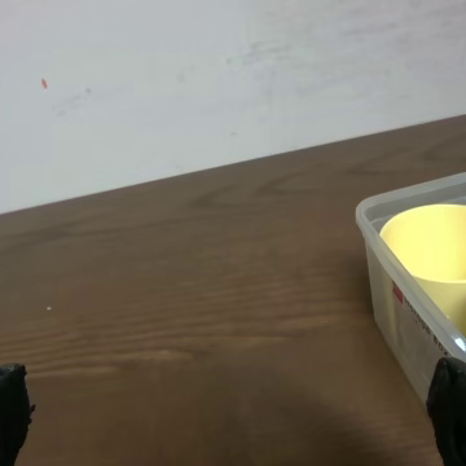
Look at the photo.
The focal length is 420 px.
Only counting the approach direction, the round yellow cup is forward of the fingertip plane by 17.3 centimetres.
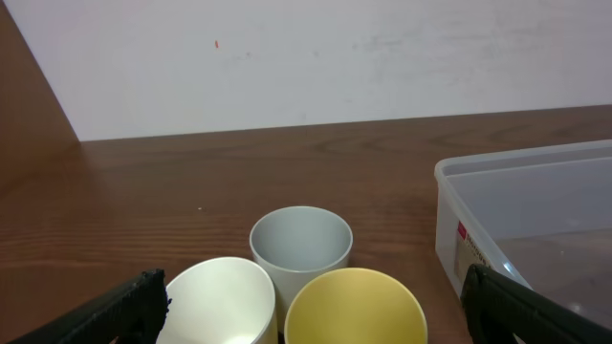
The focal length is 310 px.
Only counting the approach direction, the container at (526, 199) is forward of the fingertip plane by 18.4 centimetres.
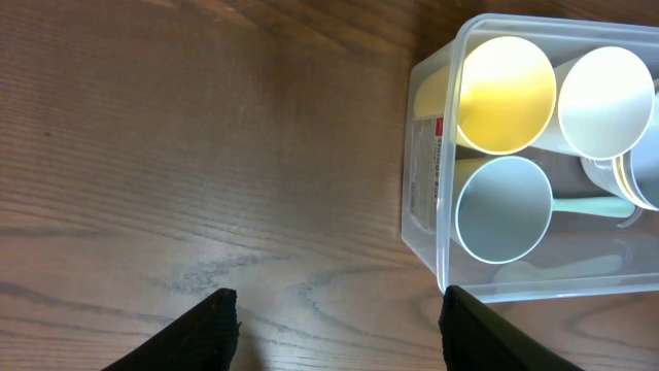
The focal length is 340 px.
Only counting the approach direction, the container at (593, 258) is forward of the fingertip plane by 21.8 centimetres.
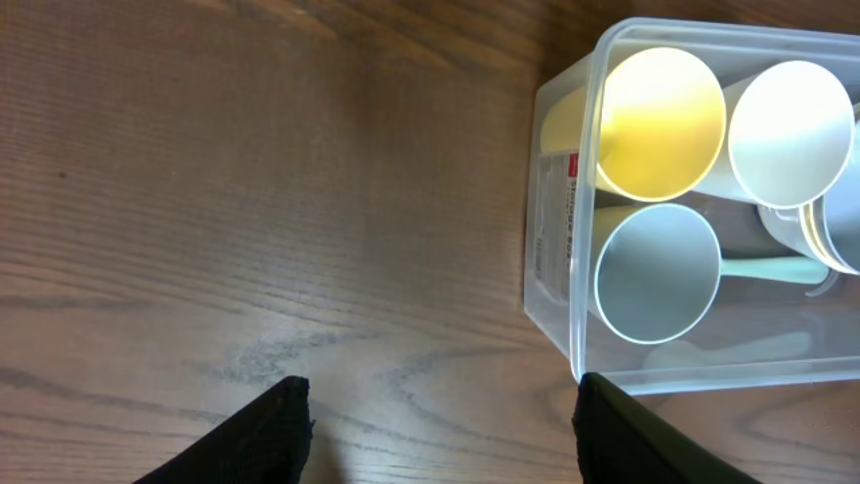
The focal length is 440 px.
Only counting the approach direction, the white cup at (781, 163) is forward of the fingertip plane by 17.0 centimetres.
